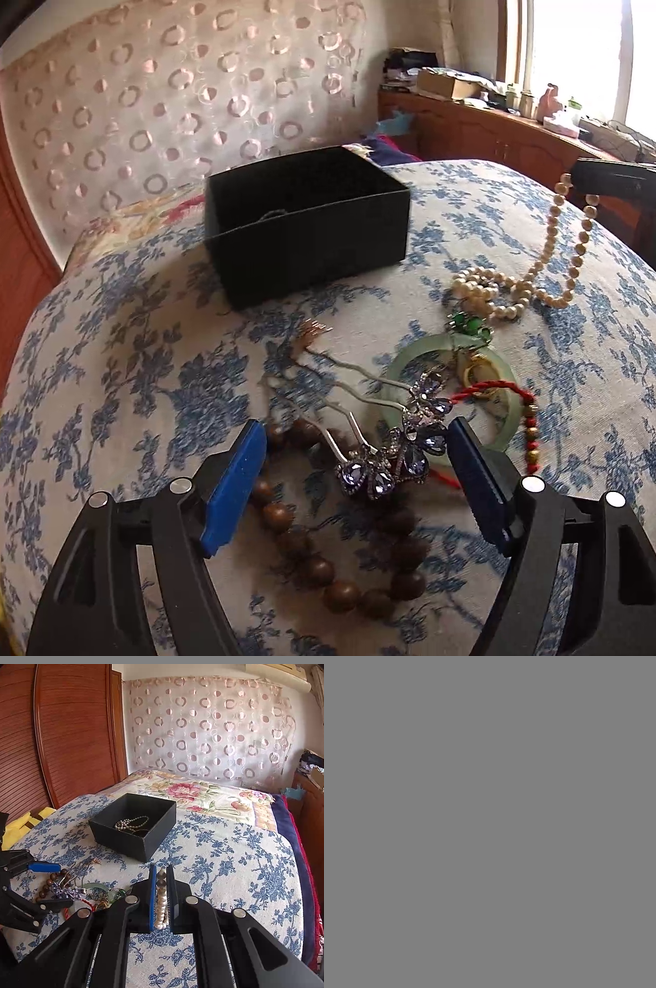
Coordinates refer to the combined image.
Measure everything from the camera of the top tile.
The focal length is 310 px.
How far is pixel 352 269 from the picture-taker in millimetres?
207

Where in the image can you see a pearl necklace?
[533,282]

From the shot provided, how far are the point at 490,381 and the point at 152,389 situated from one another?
19.2 centimetres

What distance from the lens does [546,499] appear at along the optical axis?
55 millimetres

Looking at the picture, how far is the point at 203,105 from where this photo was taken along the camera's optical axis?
1415 mm

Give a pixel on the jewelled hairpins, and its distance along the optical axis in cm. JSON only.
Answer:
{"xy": [394, 449], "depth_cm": 10.8}

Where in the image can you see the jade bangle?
[501,404]

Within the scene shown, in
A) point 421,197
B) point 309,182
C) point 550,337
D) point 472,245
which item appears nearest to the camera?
point 550,337

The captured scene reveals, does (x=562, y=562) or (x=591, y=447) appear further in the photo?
(x=591, y=447)

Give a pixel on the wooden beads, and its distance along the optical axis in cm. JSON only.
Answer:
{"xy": [302, 535], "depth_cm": 10.4}

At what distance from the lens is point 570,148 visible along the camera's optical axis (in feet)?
2.577

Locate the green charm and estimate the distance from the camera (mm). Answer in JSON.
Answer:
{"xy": [469, 323], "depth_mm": 161}

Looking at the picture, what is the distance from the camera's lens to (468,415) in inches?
5.32

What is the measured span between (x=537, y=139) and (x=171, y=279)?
1.439 meters

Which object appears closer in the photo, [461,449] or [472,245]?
[461,449]

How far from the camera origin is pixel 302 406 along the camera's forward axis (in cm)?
14.9

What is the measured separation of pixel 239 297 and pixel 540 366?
0.188 meters

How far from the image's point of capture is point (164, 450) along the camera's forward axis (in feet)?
0.451

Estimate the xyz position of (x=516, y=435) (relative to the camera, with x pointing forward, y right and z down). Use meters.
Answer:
(0.123, 0.090, 0.051)

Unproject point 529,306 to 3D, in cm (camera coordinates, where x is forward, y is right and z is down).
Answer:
(17.8, 13.5, -1.6)

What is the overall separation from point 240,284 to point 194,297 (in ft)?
0.179

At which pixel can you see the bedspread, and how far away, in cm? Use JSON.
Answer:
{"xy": [610, 394], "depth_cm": 12.5}

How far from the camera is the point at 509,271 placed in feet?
0.667
